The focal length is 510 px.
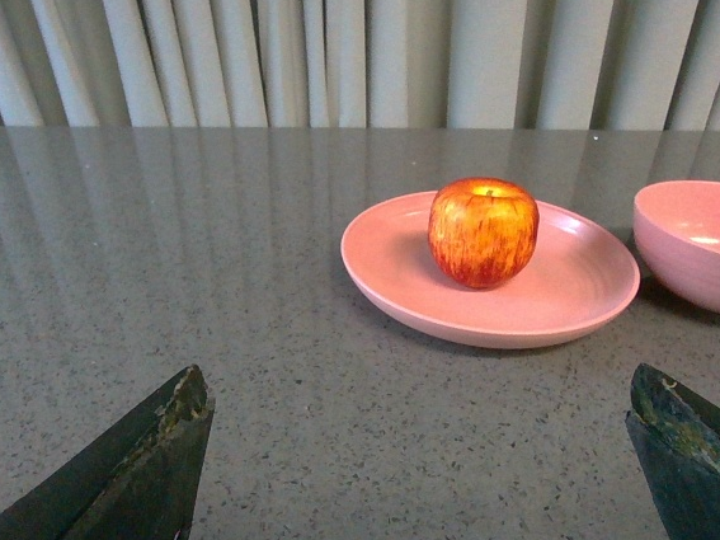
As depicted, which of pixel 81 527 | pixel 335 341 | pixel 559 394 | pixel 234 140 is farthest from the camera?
pixel 234 140

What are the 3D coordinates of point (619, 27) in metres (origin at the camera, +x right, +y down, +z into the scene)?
(0.344, -0.322, 0.660)

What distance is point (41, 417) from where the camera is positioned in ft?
0.817

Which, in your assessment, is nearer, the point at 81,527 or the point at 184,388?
the point at 81,527

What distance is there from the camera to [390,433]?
0.241 m

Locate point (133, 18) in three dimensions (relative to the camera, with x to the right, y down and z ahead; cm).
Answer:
(-28.7, -31.9, 63.7)

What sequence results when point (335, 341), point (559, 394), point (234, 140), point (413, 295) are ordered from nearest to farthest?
1. point (559, 394)
2. point (335, 341)
3. point (413, 295)
4. point (234, 140)

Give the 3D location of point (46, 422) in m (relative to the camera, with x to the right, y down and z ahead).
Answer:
(-0.152, 0.074, 0.246)

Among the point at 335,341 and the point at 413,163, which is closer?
the point at 335,341

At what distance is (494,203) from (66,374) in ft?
0.855

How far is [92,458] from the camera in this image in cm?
7.3

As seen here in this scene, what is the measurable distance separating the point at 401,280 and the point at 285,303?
8.1cm

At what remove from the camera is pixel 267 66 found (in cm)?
67.0

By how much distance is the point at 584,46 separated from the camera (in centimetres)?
65.0

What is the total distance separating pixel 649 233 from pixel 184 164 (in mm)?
472

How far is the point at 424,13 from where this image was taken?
648 millimetres

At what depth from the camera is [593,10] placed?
0.624 m

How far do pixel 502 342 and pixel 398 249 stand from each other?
0.134m

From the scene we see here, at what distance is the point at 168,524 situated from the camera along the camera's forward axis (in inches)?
3.33

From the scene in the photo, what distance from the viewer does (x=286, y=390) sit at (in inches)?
10.46

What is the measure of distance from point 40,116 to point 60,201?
33.3 cm

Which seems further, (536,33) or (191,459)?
(536,33)

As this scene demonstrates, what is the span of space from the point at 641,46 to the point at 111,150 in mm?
692
